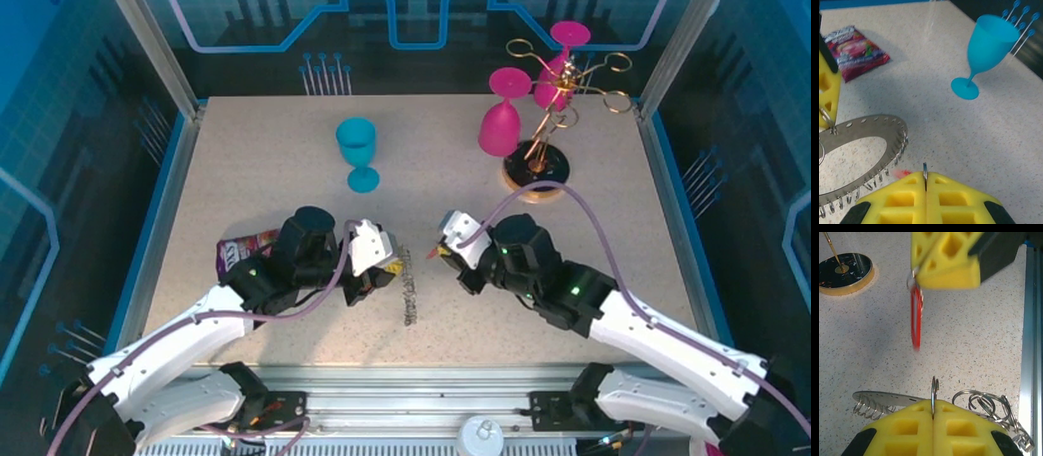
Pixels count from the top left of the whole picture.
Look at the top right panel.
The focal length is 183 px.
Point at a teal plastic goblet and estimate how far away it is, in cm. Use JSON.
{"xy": [986, 51], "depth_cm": 33.3}
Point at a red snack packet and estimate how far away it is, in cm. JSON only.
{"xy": [855, 51], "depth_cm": 41.3}
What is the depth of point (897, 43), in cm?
51.4
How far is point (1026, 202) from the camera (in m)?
0.325
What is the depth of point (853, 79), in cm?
40.5
